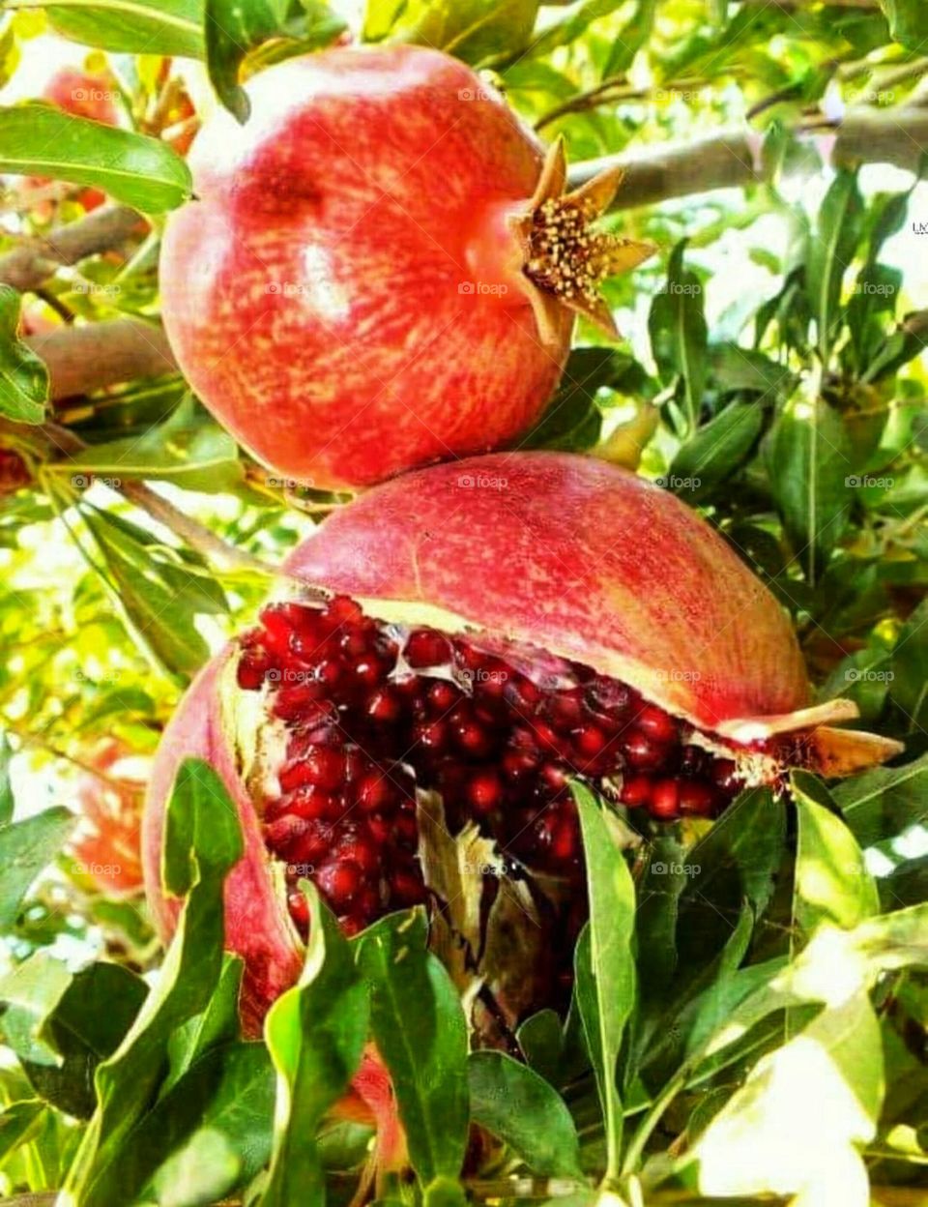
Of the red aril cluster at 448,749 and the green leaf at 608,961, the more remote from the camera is the red aril cluster.
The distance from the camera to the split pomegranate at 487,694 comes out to 383 mm.
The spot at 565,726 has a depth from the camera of 377 mm.
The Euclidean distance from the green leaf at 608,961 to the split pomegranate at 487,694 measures 87 mm.
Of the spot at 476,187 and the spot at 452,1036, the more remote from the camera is the spot at 476,187.
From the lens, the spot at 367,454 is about 378 mm away.
